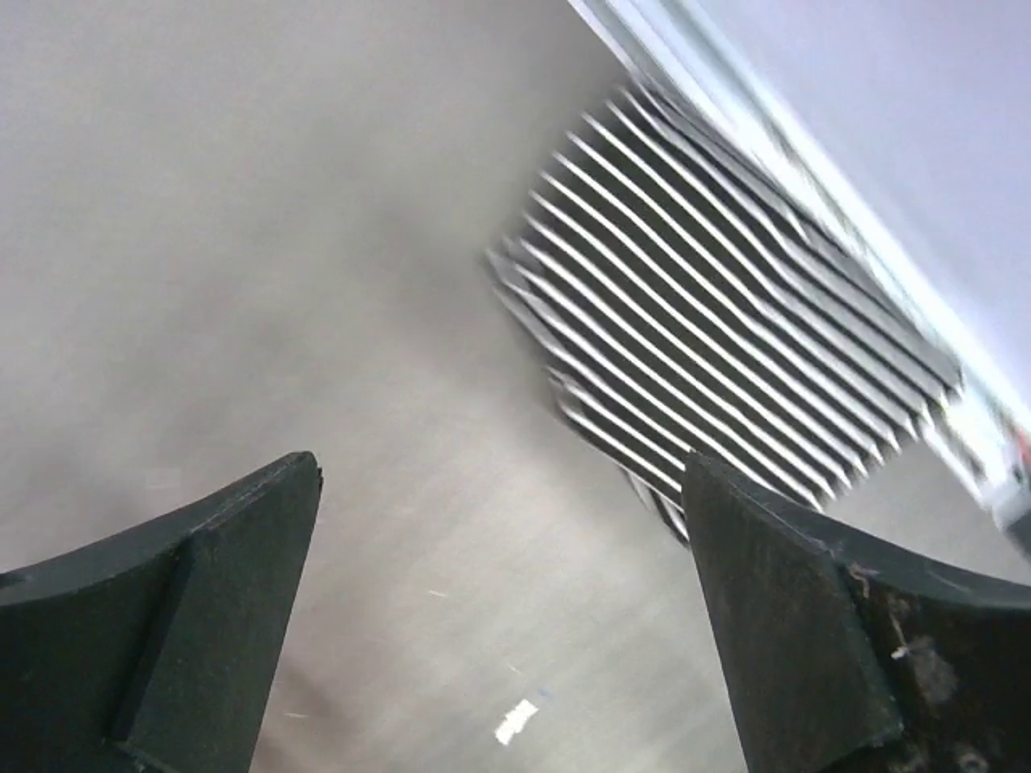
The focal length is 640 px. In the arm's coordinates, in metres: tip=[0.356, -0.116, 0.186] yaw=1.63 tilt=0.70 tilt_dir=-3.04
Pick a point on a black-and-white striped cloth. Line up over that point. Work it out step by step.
Black-and-white striped cloth: at (699, 321)
Spot straight below the gripper: (516, 365)
Error right in the picture ≈ 0.094 m
Error up in the picture ≈ 0.022 m
Picture right, in the arm's axes = (cos(yaw), sin(yaw)) = (cos(1.63), sin(1.63)) = (-0.059, 0.998)
Picture up, in the arm's axes = (-sin(yaw), cos(yaw)) = (-0.998, -0.059)
Move = error right × picture right + error up × picture up = 0.094 × (-0.059, 0.998) + 0.022 × (-0.998, -0.059) = (-0.028, 0.093) m
Target = tip + move = (0.356, -0.116) + (-0.028, 0.093) = (0.328, -0.023) m
Length of the move = √((-0.028)² + 0.093²) = 0.097 m
Lined up before the move (within 0.02 m)? 0.097 ≥ 0.02, so no
